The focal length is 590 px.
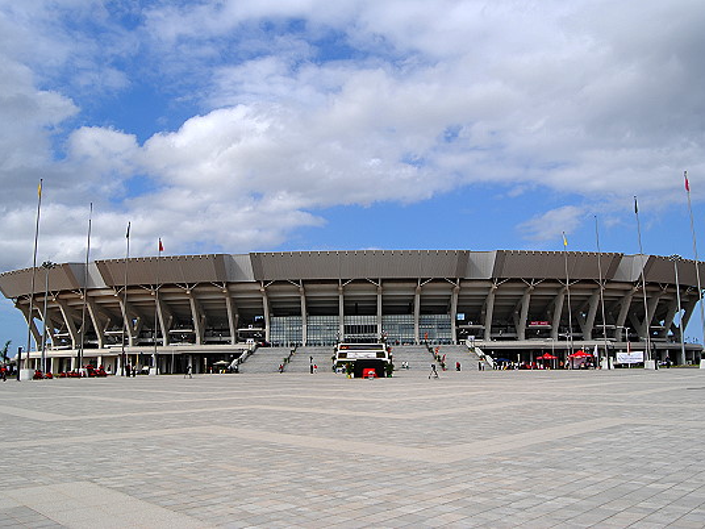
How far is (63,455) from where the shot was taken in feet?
30.5

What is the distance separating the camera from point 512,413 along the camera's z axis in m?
15.2

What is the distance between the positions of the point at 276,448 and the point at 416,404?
9143mm

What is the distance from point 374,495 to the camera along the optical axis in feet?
21.0

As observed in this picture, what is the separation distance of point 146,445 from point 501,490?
654 centimetres

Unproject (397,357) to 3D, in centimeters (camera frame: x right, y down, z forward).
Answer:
(551, 1133, 7209)

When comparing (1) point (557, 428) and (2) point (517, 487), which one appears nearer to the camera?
(2) point (517, 487)

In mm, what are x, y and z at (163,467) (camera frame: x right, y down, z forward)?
(-2625, 2834, 8230)

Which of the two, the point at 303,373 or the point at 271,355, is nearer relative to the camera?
the point at 303,373

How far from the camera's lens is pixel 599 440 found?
1038 centimetres

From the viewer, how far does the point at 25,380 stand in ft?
169

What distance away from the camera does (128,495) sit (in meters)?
6.52

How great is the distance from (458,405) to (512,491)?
37.6 ft

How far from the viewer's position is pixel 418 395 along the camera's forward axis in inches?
899

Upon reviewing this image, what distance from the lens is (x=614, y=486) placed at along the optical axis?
22.1 feet

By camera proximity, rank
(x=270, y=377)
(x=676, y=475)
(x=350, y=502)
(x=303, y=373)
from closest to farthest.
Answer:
(x=350, y=502) < (x=676, y=475) < (x=270, y=377) < (x=303, y=373)

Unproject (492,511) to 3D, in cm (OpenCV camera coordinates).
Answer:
(135, 238, 571)

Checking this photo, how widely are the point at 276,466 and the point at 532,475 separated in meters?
3.40

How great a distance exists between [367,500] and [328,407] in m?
12.0

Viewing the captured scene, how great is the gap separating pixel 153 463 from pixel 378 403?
37.7ft

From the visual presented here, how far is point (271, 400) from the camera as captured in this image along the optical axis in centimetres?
2129

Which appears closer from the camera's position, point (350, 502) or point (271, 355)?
point (350, 502)

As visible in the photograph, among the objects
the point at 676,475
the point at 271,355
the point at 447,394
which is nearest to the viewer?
the point at 676,475
